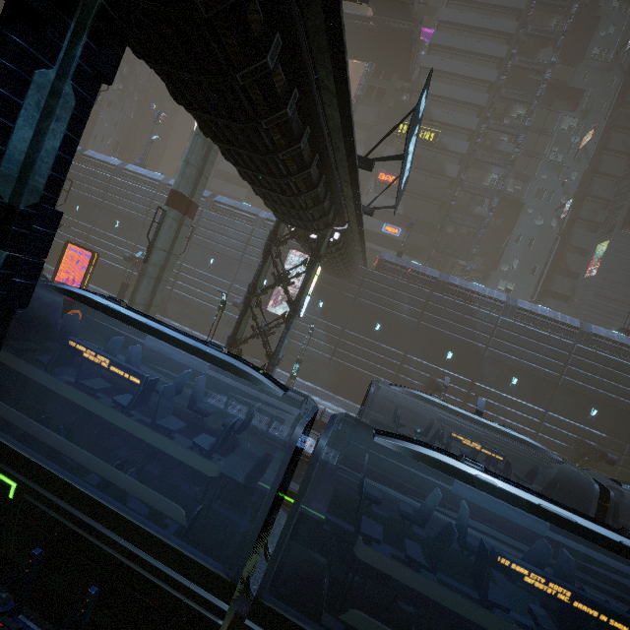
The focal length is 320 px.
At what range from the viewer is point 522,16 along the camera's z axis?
39250 millimetres

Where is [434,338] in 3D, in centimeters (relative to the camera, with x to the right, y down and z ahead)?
(1058, 205, 2788)

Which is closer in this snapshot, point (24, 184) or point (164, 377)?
point (24, 184)

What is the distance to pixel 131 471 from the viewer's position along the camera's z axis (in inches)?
247

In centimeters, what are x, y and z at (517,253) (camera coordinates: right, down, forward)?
(2464, -750, 3838)

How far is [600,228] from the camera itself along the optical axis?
125 feet

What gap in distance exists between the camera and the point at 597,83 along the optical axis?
37.7 m

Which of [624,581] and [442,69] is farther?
[442,69]

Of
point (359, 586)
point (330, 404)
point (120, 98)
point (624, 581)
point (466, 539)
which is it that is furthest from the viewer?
point (120, 98)

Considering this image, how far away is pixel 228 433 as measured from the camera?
6176 mm

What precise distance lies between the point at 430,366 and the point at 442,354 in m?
1.48

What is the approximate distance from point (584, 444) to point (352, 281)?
22.2 metres

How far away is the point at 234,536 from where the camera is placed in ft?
23.0

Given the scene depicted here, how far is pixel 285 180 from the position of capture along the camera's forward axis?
10016 millimetres

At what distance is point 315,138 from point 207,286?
25320mm

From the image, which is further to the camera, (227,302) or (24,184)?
(227,302)

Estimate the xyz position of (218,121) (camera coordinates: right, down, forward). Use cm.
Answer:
(-233, -466, 758)

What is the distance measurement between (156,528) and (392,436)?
455 cm

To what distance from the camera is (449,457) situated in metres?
5.75

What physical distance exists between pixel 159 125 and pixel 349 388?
61.3 meters

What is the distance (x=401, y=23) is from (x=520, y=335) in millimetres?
35280

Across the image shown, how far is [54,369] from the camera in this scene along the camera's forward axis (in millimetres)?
7562

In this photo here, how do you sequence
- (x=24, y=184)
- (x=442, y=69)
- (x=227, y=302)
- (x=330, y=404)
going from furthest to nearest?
(x=442, y=69) → (x=227, y=302) → (x=330, y=404) → (x=24, y=184)
